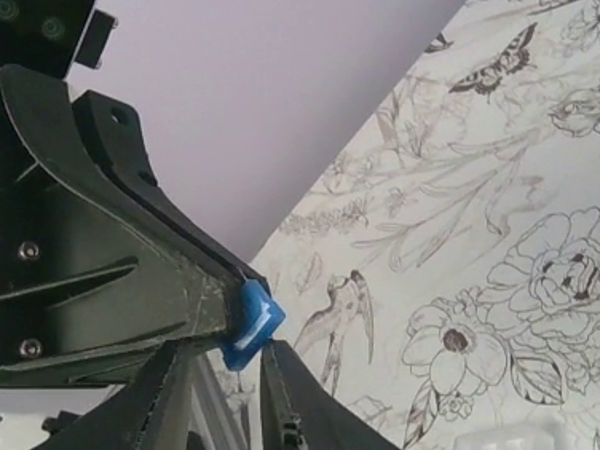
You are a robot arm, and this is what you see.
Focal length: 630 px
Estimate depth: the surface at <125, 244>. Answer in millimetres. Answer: 164mm
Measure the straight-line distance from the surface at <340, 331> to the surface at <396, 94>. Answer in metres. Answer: 0.299m
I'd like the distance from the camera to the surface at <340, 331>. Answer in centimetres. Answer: 53.1cm
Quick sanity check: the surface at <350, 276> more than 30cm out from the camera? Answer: yes
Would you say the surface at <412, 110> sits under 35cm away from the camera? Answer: no
